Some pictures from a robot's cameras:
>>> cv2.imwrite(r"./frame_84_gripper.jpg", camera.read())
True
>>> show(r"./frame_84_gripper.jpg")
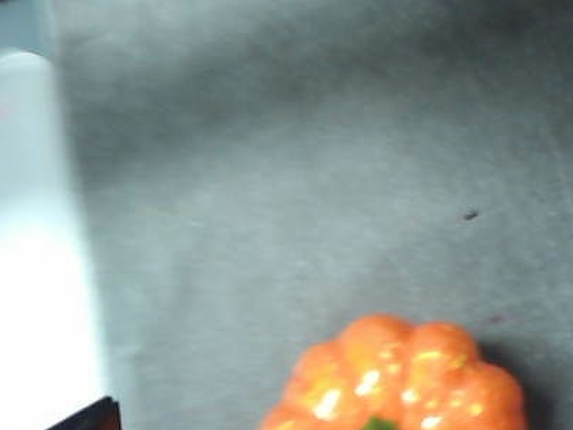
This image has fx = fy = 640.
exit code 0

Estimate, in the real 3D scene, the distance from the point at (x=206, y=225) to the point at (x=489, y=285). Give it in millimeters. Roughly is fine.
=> Estimated: 118 millimetres.
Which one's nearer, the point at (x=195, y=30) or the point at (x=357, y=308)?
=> The point at (x=357, y=308) is nearer.
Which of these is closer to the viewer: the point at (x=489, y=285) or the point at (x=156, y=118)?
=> Closer: the point at (x=489, y=285)
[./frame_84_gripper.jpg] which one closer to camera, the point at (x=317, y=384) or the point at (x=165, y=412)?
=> The point at (x=317, y=384), I think.
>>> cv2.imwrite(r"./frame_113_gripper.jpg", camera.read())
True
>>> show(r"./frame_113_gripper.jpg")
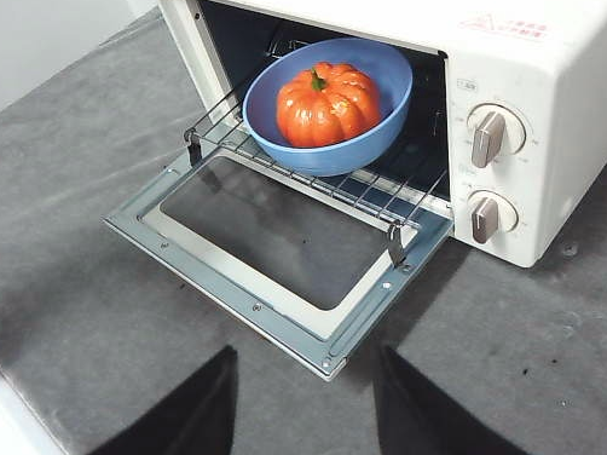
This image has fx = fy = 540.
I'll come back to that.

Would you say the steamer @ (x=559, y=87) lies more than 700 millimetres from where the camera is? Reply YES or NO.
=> NO.
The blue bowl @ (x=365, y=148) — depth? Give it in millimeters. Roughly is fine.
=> It's 392 millimetres away.
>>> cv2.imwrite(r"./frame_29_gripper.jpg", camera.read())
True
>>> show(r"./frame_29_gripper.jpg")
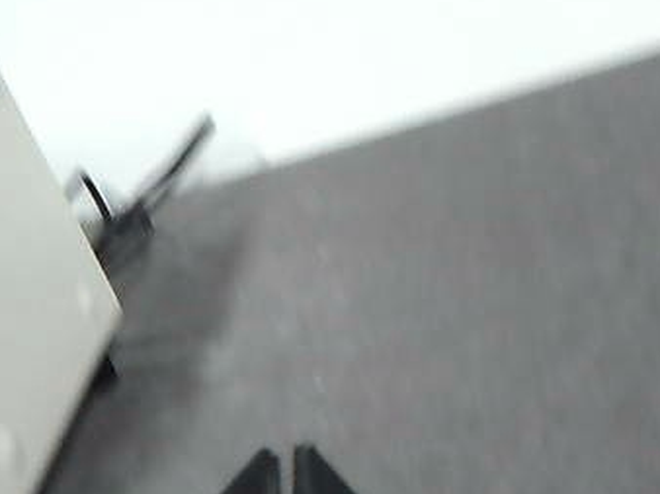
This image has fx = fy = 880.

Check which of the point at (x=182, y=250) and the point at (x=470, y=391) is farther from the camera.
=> I'd go with the point at (x=182, y=250).
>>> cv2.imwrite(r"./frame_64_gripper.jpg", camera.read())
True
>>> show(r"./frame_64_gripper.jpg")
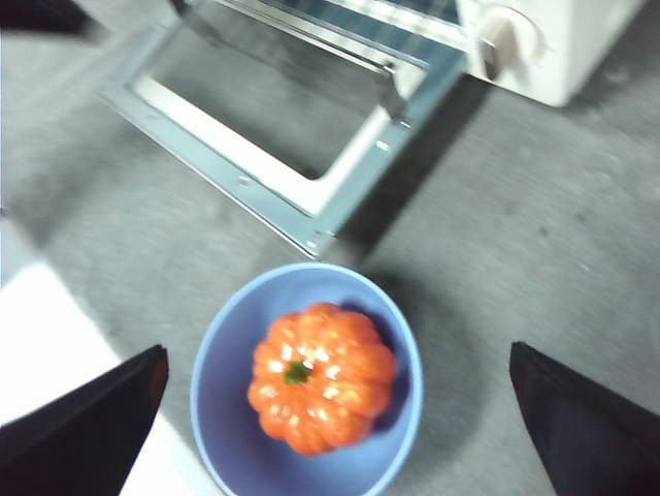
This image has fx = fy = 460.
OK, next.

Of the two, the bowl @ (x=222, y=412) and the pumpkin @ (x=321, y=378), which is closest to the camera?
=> The closer one is the pumpkin.
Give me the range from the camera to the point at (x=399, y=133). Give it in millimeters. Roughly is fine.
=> 296 millimetres from the camera.
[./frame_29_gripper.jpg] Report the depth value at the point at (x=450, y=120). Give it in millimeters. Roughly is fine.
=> 715 millimetres, roughly.
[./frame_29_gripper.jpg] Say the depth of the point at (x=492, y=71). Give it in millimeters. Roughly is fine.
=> 706 millimetres or so.
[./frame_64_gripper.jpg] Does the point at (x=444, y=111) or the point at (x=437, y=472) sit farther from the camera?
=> I'd go with the point at (x=444, y=111).
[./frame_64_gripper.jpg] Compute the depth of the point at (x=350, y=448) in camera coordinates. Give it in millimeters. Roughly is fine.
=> It's about 272 millimetres away.
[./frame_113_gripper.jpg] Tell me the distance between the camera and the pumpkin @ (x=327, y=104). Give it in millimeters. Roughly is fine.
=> The pumpkin @ (x=327, y=104) sits about 406 millimetres away.
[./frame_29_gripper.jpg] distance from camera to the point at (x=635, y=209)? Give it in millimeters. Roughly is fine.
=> Roughly 509 millimetres.
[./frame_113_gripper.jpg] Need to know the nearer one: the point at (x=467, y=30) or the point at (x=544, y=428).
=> Pretty sure it's the point at (x=467, y=30).
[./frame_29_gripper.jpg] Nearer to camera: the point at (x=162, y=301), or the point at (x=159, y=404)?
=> I'd say the point at (x=159, y=404).
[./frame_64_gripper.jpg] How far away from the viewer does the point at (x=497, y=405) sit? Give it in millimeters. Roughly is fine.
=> Looks like 262 millimetres.
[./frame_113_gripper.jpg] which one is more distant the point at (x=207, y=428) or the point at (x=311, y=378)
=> The point at (x=311, y=378) is more distant.
